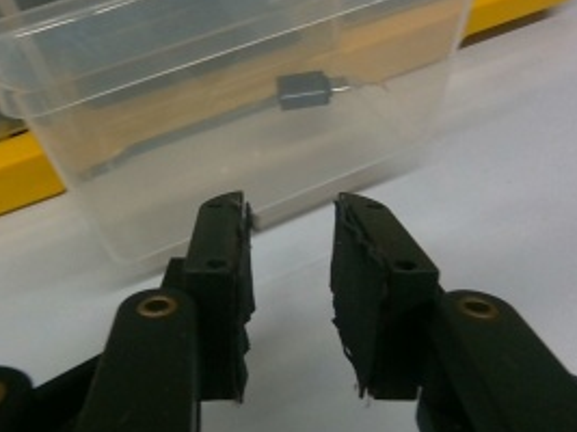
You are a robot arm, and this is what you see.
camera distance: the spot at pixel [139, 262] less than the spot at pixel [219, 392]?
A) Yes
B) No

B

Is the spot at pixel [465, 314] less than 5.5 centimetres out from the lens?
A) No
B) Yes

A

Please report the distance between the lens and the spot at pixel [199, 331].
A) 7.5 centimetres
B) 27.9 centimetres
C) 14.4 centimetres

A

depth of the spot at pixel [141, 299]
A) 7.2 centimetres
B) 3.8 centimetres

A

